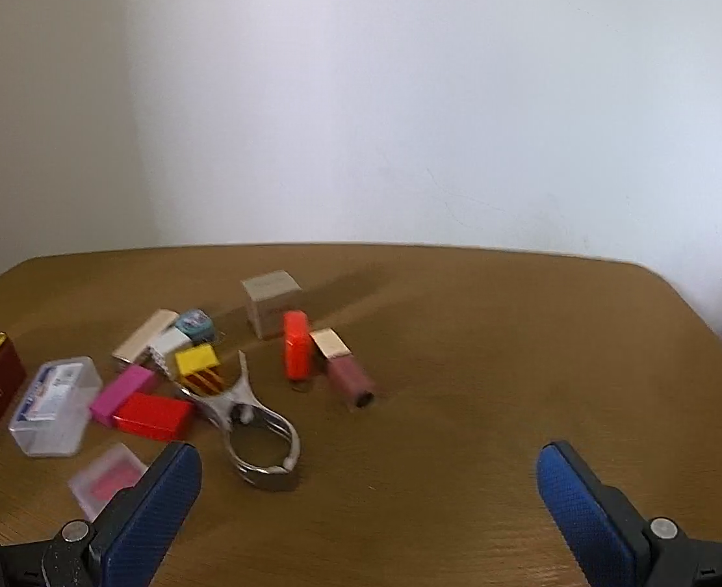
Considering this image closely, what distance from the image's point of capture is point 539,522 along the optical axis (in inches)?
7.48

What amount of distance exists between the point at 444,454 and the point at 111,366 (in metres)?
0.299

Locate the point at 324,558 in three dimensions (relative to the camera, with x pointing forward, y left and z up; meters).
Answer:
(0.176, 0.020, -0.137)

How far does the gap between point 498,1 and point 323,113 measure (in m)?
0.263

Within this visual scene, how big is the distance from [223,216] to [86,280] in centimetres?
23.4

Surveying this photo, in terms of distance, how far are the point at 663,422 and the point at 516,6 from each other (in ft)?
1.544

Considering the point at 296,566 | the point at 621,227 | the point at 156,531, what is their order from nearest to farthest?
1. the point at 156,531
2. the point at 296,566
3. the point at 621,227

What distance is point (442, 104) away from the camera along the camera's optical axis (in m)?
0.446

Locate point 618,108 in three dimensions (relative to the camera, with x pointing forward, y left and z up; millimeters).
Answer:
(402, -331, 251)

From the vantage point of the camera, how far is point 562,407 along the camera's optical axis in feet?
0.883

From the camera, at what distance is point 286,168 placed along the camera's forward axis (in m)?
0.512

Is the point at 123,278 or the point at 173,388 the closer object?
the point at 173,388

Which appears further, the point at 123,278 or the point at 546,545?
the point at 123,278

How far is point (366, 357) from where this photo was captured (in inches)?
12.76

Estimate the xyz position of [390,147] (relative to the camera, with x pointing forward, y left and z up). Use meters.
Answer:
(0.484, -0.037, 0.186)

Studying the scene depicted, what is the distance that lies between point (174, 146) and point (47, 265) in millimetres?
346

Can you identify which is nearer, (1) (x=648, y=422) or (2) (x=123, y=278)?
(1) (x=648, y=422)

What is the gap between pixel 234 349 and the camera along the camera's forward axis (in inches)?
13.34

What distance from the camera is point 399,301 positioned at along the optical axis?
1.311 feet

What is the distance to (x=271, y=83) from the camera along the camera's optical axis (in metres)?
0.449

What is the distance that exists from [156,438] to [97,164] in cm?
49.4

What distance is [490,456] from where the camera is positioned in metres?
0.235

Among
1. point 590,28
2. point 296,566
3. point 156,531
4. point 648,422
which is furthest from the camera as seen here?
point 590,28
